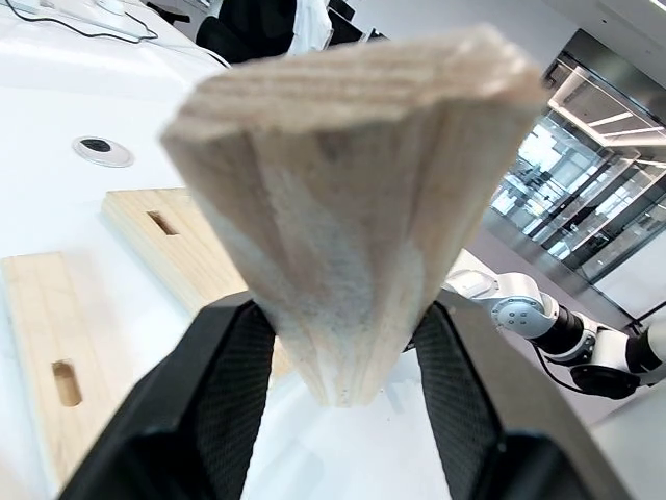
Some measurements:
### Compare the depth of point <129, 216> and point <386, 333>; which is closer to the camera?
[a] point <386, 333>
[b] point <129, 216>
a

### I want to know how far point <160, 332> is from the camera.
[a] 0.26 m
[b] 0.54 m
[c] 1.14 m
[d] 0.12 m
a

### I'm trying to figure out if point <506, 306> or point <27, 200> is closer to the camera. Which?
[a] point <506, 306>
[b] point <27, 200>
b

